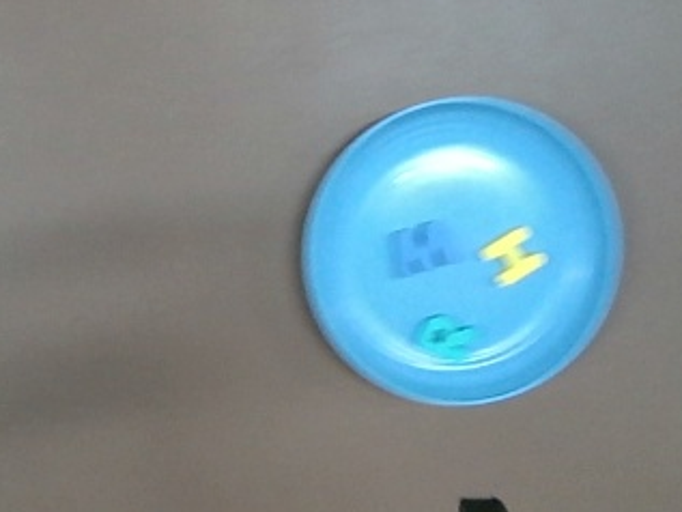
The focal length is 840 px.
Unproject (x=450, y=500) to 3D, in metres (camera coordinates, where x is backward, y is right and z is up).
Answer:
(-0.588, 0.074, -0.167)

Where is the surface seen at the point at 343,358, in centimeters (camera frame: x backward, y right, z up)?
(-56.5, 0.0, -6.8)

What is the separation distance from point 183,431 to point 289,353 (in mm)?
90

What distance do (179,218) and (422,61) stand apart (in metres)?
0.188

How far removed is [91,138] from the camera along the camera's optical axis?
52.9 centimetres

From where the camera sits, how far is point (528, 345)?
56.1cm

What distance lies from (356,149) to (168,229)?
134mm

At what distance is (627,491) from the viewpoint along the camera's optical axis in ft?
1.953

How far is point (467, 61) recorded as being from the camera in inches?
21.19

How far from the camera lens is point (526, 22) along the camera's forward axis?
21.13 inches

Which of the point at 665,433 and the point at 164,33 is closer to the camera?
the point at 164,33

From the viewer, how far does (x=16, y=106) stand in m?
0.522

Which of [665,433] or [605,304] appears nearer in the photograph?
[605,304]

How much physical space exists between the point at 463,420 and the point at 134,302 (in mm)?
236

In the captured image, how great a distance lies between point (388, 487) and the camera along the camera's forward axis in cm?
58.4

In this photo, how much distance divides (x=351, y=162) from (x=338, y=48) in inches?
2.95

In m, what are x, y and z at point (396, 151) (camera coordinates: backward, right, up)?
(-0.536, 0.035, 0.067)

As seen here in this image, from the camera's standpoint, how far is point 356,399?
0.571 meters

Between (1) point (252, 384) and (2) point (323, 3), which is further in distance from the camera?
(1) point (252, 384)

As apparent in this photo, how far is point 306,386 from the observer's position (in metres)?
0.567

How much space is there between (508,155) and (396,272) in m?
0.104
